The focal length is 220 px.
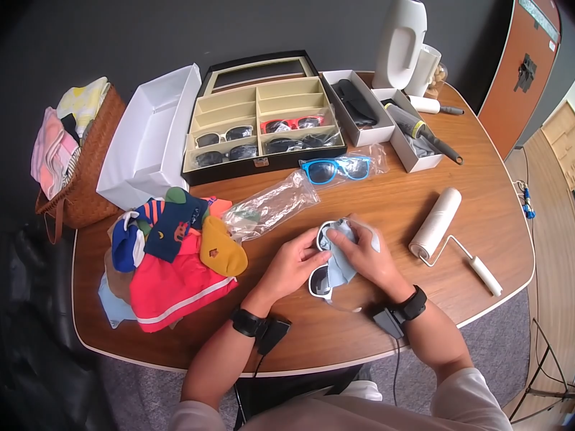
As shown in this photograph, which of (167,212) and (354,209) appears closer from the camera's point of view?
(167,212)

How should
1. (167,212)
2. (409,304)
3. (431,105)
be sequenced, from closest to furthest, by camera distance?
(409,304), (167,212), (431,105)

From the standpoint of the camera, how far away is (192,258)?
1.191 feet

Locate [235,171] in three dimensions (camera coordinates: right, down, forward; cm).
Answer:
(-10.9, -9.2, 45.1)

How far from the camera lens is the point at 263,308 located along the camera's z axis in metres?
0.308

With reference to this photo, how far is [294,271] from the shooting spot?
12.40 inches

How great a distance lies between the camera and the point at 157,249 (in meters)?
0.315

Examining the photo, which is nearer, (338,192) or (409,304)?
(409,304)

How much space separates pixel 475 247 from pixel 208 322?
587mm

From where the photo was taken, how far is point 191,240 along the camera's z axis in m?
0.353

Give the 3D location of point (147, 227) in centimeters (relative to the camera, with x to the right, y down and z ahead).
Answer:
(-24.4, 2.0, 33.0)

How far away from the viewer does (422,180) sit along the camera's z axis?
42.0 cm

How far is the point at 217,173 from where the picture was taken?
0.450 metres

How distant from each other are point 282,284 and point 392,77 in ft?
1.831

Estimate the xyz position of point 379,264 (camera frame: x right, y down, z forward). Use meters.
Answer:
(0.134, 0.072, 0.297)

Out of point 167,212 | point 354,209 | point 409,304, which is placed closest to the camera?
point 409,304

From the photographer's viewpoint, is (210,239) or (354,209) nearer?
(210,239)

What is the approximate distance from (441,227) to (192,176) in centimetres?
51.4

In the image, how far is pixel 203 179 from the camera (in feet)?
1.488

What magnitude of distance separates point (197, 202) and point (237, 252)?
112 millimetres

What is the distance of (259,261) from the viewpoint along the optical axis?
1.282 ft

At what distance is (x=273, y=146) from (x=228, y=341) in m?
0.372

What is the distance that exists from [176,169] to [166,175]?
4.2 cm
